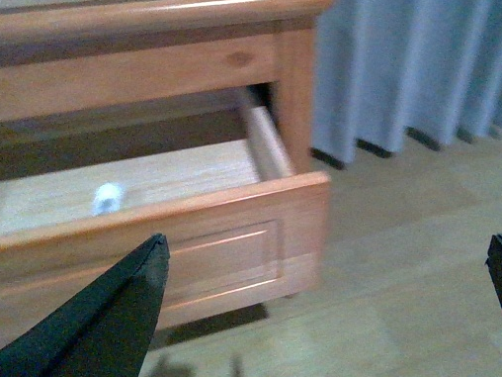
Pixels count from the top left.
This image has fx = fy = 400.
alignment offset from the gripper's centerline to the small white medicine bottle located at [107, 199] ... Left by 20.9cm; down by 17.7cm
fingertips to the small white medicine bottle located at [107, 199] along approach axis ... 26.7cm
